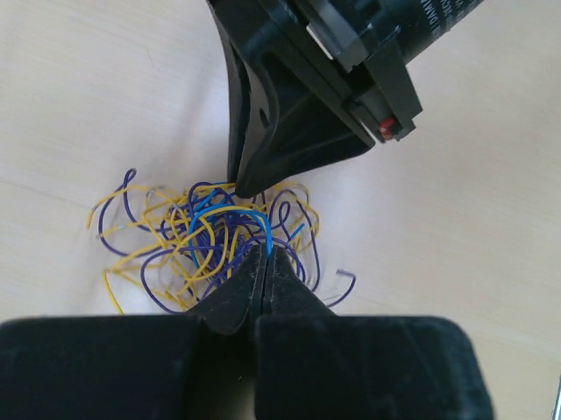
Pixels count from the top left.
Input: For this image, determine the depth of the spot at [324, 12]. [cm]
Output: 8.6
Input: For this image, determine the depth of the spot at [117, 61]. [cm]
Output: 22.2
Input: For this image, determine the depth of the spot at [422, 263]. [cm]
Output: 25.8
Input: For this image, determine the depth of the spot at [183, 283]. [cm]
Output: 22.1
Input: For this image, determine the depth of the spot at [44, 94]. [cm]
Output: 21.2
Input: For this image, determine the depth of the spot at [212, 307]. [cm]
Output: 8.2
